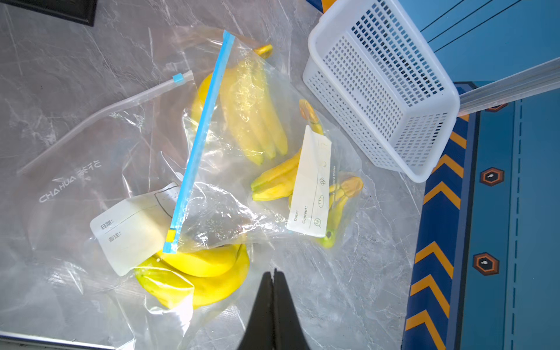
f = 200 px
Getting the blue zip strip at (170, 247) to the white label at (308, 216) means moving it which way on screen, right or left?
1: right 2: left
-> 1
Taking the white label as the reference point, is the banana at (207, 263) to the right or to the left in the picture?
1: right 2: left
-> 2
